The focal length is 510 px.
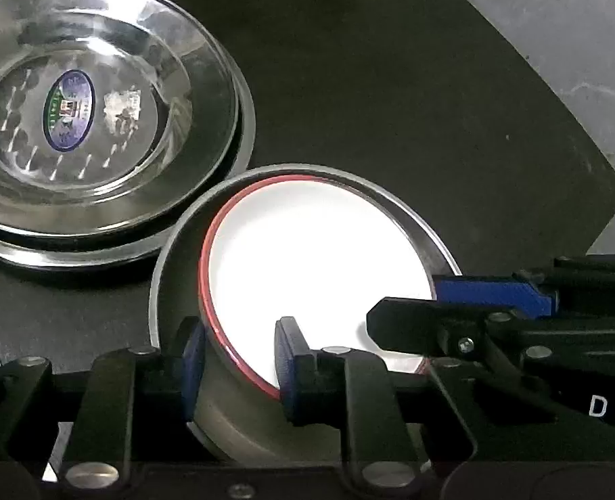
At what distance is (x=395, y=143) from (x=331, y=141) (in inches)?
1.80

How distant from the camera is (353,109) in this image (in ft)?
1.00

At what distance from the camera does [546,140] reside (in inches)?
14.98

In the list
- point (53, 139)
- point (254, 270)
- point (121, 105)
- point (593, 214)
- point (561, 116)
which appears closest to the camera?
point (254, 270)

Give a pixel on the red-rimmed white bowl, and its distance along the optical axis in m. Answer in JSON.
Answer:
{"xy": [304, 263], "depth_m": 0.180}

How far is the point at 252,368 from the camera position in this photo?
0.477ft

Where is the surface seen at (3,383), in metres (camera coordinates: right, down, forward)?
(-0.055, 0.026, 0.079)

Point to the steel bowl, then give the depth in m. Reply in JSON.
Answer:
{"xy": [178, 283], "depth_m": 0.168}

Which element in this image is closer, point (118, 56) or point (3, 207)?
point (3, 207)

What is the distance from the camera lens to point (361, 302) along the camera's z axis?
18.2 cm

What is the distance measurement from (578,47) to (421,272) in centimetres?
35.0

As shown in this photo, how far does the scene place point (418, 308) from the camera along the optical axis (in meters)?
0.15

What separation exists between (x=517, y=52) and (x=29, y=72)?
16.75 inches

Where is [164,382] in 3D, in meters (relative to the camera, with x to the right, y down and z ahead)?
(-0.028, 0.027, 0.097)

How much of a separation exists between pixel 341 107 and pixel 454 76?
127 mm

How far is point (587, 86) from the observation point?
405 mm

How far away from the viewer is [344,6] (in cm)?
35.9

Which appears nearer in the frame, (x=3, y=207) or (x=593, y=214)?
(x=3, y=207)

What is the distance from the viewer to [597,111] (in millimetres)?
409
